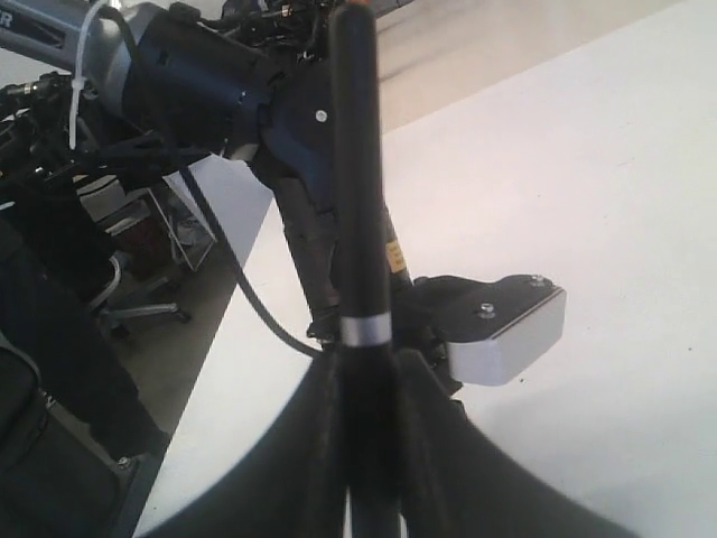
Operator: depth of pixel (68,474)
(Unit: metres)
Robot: 0.415 metres
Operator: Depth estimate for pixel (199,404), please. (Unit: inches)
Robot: 21.0 inches
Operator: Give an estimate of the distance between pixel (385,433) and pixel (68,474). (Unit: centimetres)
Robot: 40.7 centimetres
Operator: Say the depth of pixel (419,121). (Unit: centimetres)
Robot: 95.9 centimetres
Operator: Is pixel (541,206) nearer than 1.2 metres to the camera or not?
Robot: Yes
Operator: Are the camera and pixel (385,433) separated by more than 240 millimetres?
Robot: No
